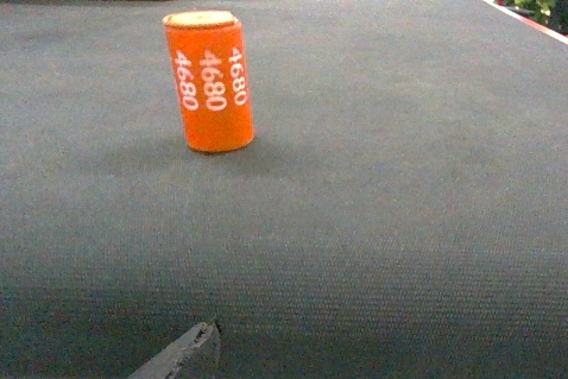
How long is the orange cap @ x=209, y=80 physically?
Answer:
8.6 cm
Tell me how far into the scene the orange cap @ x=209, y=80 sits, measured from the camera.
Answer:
29.2 cm
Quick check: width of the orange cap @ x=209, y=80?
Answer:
4.5 cm
